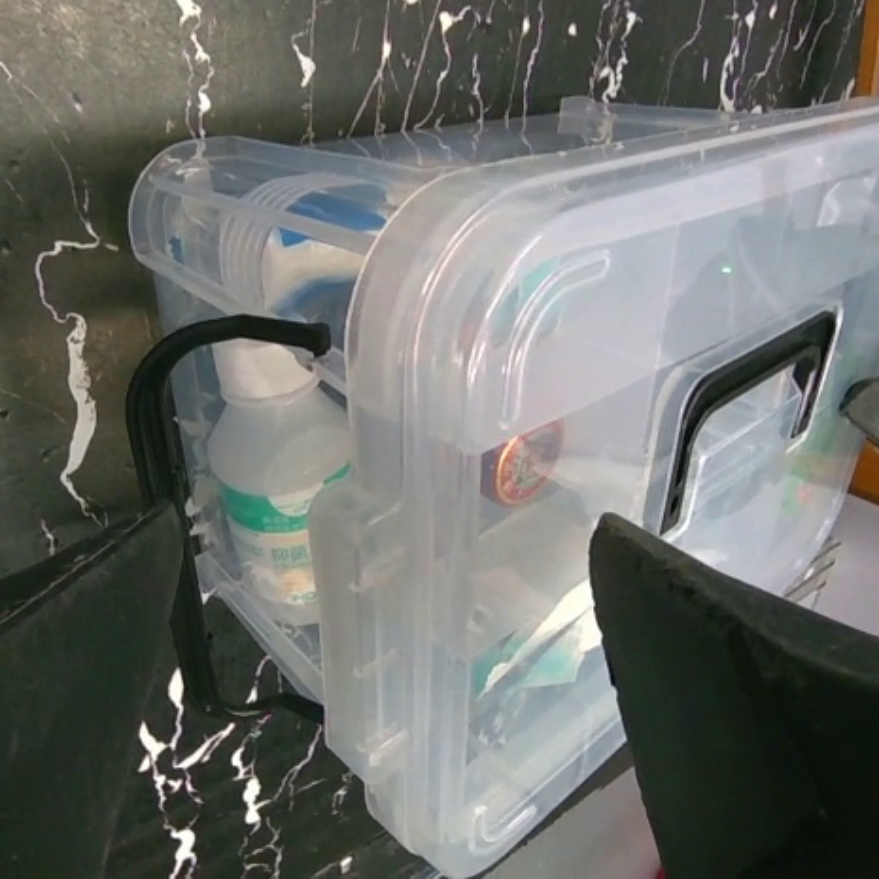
Distance the end effector must still advance to draw even with the lid at x=254, y=369?
A: 1.0 inches B: 2.2 inches

B

The black handle at x=157, y=448, left or right of the fingertips, and how much?
A: right: 1.9 inches B: left: 1.9 inches

B

The white bottle at x=278, y=443 closer than 5 inches to the fingertips?
A: No B: Yes

B

Estimate how much forward motion is left before the fingertips draw level with the black handle at x=157, y=448.

0.7 inches

Estimate how far the lid at x=254, y=369 sits to the left or right of the gripper tips.
A: right: 1.3 inches B: left: 1.3 inches

B

